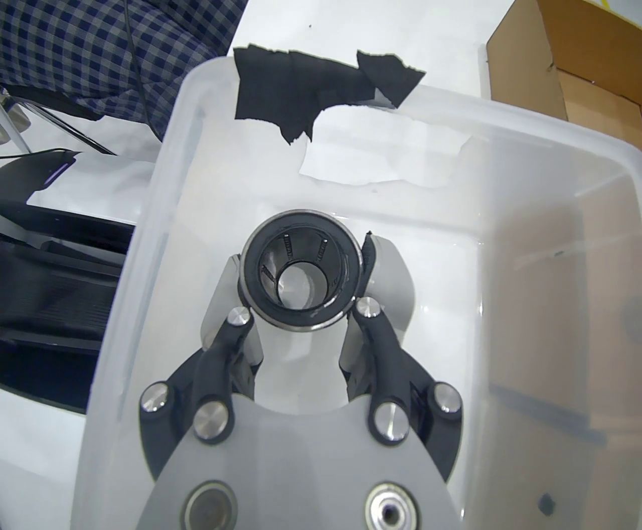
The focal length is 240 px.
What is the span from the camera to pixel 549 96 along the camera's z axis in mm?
136

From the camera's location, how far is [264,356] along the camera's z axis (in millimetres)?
155

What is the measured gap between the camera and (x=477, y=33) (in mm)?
224

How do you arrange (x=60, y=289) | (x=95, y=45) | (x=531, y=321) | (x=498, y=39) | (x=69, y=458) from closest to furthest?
1. (x=531, y=321)
2. (x=498, y=39)
3. (x=95, y=45)
4. (x=69, y=458)
5. (x=60, y=289)

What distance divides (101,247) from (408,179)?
2.058ft

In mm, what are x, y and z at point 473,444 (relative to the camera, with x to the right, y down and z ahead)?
(108, 122, 144)

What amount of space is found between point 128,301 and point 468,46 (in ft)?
1.130

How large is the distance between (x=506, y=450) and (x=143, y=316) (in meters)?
0.195

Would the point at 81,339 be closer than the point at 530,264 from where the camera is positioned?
No

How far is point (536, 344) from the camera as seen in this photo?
0.122 meters

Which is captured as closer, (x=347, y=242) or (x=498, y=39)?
(x=347, y=242)

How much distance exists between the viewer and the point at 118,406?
0.064 m

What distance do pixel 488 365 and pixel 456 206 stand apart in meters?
0.107

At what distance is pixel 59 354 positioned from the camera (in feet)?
1.456

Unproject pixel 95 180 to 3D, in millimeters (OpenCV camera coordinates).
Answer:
(-397, -142, 433)

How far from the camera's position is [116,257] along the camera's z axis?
522mm

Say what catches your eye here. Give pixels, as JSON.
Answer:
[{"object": "round metal bearing", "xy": [303, 279]}]

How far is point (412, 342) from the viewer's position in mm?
159
